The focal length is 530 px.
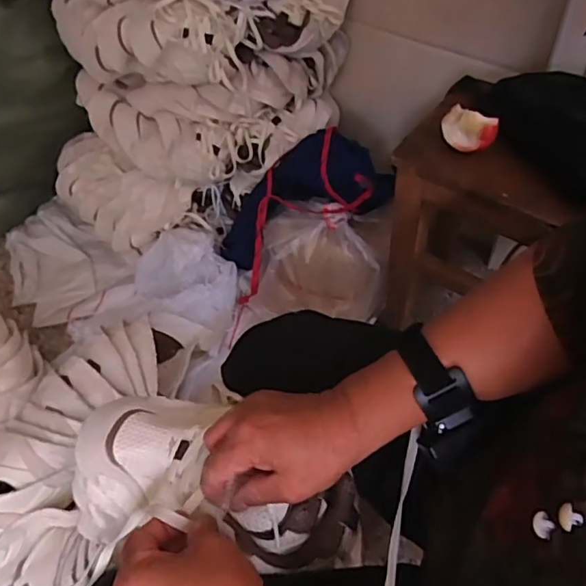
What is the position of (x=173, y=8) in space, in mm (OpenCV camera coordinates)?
(-176, -420, 769)

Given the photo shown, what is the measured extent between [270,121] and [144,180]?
258 millimetres

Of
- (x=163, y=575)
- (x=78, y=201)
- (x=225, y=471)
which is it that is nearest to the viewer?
(x=163, y=575)

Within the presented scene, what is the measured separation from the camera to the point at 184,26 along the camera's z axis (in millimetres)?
785

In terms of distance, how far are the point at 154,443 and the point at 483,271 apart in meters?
0.788

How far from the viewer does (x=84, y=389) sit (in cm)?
78.8

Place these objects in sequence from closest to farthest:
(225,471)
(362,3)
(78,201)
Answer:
(225,471) < (362,3) < (78,201)

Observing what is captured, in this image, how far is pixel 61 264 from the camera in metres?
1.144

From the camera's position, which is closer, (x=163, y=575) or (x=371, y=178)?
(x=163, y=575)

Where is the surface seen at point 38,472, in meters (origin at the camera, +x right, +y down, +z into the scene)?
(-0.323, 0.227, 0.709)

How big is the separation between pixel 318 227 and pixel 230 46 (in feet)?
1.041

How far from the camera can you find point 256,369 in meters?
0.510

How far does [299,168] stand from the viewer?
880 mm

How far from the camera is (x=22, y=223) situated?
123.9 cm

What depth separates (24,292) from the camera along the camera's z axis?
43.95 inches

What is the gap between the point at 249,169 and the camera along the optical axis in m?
0.979

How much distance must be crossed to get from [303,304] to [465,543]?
617mm

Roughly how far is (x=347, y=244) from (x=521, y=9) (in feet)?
1.795

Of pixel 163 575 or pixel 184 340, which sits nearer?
pixel 163 575

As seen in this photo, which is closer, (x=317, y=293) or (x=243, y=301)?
(x=317, y=293)

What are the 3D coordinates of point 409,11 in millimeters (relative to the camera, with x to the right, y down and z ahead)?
(209, -505, 915)

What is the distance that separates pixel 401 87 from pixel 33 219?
2.862 feet

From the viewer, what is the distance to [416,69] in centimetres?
98.9
